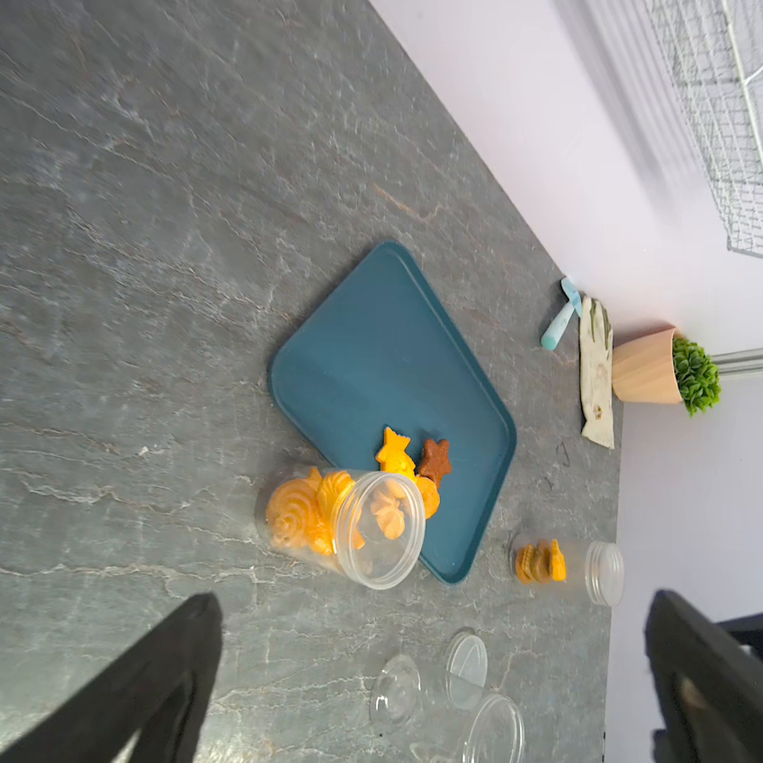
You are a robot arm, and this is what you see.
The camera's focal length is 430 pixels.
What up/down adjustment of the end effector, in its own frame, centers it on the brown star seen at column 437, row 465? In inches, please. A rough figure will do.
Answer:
You'd move 7 in down.
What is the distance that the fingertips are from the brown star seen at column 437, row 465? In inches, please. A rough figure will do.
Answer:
It's 14 in.
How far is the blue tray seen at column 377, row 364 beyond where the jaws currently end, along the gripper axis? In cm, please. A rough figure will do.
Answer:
About 32 cm along the axis.
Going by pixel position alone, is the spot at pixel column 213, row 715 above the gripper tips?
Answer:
No.
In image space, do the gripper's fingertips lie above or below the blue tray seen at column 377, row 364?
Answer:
In the camera image, the gripper's fingertips are below the blue tray seen at column 377, row 364.
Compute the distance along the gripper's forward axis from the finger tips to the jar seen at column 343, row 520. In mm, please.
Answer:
Roughly 122 mm ahead of the tips.
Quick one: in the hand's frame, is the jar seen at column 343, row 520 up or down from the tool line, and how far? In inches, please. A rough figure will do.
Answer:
In gripper coordinates, the vertical correction needed to align with the jar seen at column 343, row 520 is 4 in down.
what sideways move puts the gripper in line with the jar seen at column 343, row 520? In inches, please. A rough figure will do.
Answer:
Should be 2 in to the left.
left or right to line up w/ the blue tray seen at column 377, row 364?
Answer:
My answer: left.
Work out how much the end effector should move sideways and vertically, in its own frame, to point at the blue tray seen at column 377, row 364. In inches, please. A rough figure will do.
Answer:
It's 2 in to the left and 4 in down.
